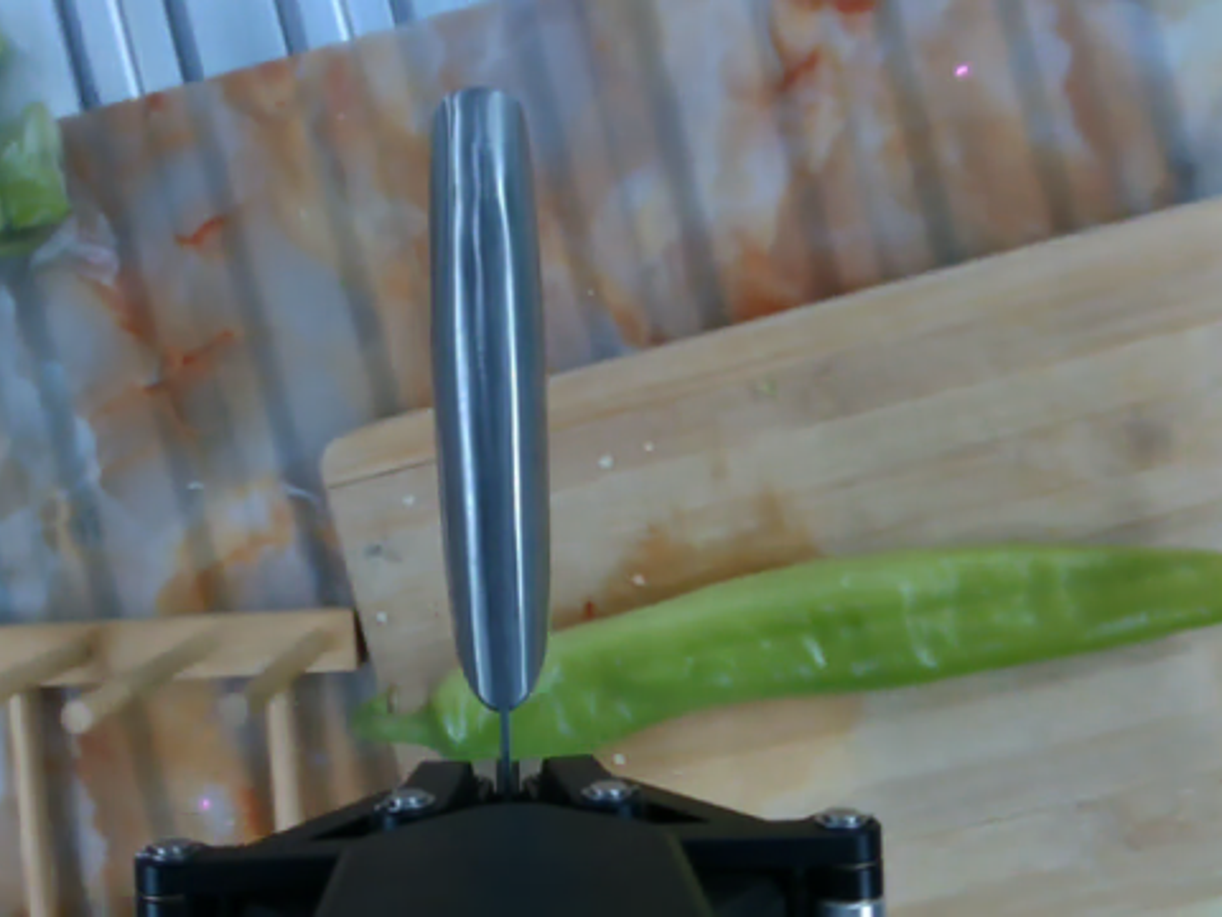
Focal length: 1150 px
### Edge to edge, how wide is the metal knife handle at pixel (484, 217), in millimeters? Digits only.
15

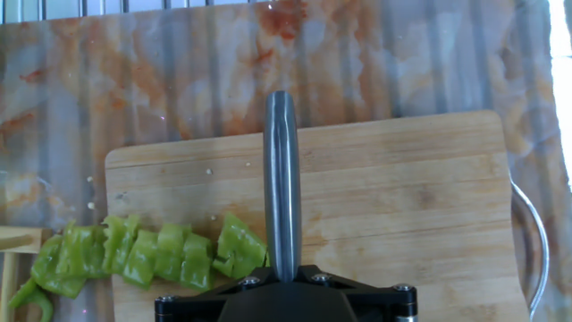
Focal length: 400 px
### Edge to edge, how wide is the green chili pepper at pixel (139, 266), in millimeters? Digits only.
21

